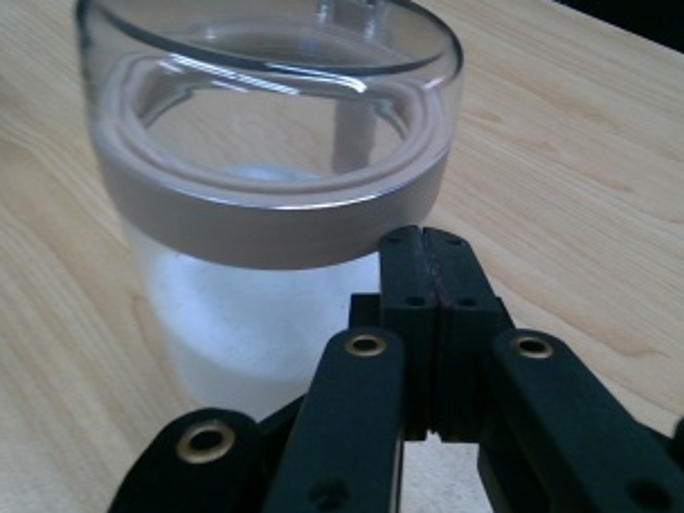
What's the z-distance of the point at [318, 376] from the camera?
It's about 6.6 centimeters away.

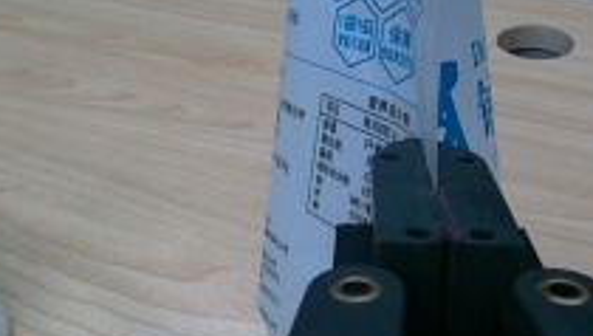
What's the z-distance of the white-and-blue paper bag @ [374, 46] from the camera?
It's about 11.8 centimeters away.

